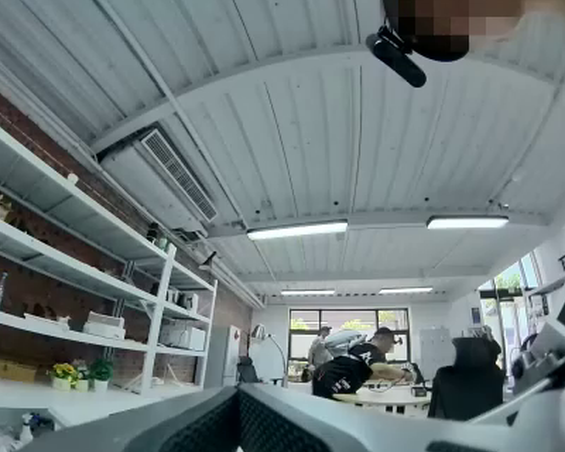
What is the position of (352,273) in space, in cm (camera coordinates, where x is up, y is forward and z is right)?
(-97.7, 457.7, 154.3)

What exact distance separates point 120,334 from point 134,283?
40.78 inches

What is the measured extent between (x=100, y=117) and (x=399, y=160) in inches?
118.49

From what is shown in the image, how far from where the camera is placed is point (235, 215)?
3.075m

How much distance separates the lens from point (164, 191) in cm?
209.5

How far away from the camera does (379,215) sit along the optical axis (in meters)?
2.922

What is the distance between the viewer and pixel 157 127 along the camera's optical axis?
183.3 cm

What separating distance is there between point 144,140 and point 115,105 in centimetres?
52.3

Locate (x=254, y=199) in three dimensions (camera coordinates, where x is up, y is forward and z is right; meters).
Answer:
(0.347, 2.823, -0.351)

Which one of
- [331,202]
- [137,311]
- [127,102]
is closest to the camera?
[127,102]

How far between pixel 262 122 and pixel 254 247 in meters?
2.371

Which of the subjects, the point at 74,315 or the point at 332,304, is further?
the point at 332,304

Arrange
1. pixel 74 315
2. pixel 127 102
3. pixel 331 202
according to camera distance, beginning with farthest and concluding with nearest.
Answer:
pixel 331 202 → pixel 127 102 → pixel 74 315

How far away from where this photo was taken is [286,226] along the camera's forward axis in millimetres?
2630

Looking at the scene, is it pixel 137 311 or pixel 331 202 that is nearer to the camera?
pixel 137 311

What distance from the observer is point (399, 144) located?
6.885ft

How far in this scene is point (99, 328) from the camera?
3.225ft

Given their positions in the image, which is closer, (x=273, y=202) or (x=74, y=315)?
(x=74, y=315)

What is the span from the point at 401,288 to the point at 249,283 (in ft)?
11.837

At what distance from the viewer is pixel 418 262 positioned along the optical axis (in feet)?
13.520

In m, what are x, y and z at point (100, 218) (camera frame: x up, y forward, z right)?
(0.131, 1.231, -1.295)

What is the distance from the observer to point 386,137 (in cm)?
205.2

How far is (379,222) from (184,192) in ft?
7.994
